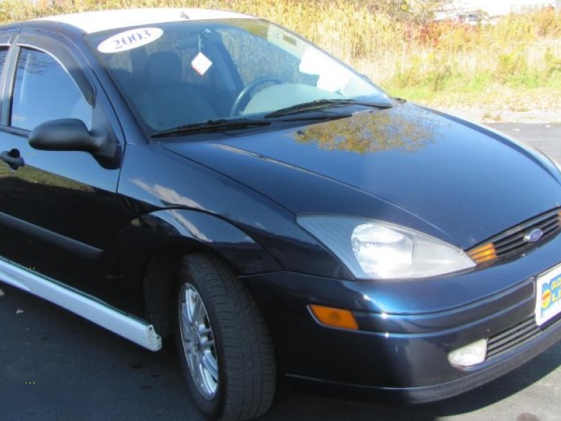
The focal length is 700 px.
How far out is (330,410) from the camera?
2.97 m

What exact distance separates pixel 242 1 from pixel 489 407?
1711 cm

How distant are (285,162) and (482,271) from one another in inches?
33.7

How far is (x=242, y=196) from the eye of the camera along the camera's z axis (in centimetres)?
260

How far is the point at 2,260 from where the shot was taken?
391 centimetres

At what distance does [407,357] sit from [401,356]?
2 cm

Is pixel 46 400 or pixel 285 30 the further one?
pixel 285 30

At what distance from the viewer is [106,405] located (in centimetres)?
311

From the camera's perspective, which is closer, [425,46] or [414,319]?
[414,319]

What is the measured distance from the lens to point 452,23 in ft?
54.6

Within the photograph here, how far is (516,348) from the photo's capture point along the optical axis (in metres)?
2.56

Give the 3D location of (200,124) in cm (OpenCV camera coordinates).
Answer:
(-37, -39, 320)

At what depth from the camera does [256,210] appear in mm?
2548

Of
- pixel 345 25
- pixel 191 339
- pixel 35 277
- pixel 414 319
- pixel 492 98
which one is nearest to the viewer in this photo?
pixel 414 319

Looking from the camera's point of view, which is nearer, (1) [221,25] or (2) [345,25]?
(1) [221,25]

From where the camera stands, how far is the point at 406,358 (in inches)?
92.5

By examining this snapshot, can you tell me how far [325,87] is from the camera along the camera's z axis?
385cm

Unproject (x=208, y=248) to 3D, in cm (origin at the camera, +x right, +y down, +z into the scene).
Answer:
(-27, 14, 263)

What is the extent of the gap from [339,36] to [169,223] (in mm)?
12790

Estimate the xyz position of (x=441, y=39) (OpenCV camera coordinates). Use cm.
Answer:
(345, -367, 1502)

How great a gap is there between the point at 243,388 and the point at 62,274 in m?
1.27

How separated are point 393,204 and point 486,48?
13.0 meters

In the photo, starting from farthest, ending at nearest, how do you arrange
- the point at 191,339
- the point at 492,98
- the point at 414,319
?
the point at 492,98 → the point at 191,339 → the point at 414,319
